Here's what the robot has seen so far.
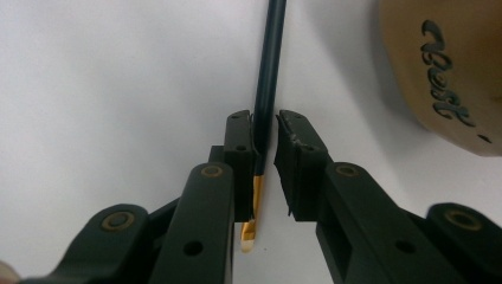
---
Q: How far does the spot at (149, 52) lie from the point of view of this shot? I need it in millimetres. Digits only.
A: 105
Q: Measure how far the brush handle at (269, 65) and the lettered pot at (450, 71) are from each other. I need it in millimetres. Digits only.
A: 58
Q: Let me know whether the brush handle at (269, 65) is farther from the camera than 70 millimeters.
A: yes
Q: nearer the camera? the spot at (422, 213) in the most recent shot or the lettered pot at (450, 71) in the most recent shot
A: lettered pot at (450, 71) in the most recent shot
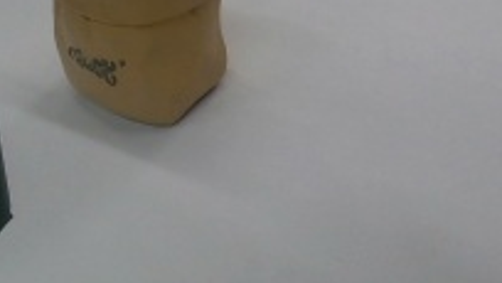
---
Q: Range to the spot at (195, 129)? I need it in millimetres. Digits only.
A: 260
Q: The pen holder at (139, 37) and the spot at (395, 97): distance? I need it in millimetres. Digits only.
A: 131
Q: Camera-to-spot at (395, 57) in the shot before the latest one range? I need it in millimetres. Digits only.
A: 90
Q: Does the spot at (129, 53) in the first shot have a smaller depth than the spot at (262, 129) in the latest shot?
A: yes
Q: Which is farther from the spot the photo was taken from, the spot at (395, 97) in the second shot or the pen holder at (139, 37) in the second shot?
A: spot at (395, 97) in the second shot
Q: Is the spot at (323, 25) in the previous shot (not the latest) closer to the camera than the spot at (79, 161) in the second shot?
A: yes
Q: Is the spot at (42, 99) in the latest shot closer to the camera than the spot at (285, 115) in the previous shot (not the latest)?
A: no
